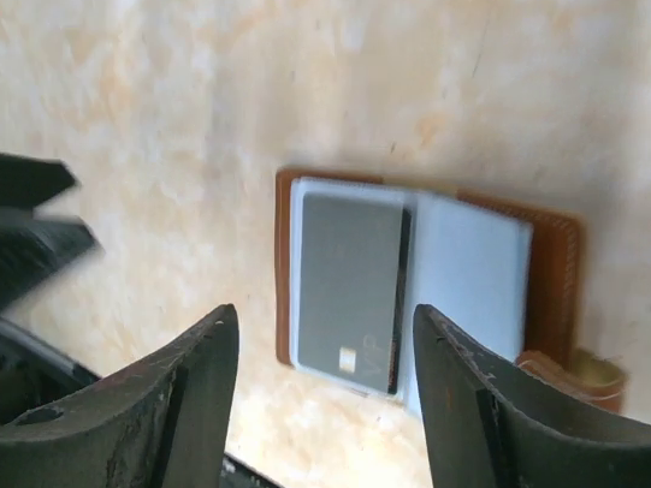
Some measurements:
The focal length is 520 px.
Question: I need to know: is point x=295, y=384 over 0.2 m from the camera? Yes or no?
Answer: yes

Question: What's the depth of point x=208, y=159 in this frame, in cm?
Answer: It's 29.2 cm away.

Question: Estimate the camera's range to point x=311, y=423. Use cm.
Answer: I'd say 27.9 cm.

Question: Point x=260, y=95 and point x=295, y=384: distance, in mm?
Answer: It comes to 152 mm.

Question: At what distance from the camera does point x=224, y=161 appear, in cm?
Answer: Looks like 28.5 cm.

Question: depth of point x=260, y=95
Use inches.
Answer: 10.3 in or so.

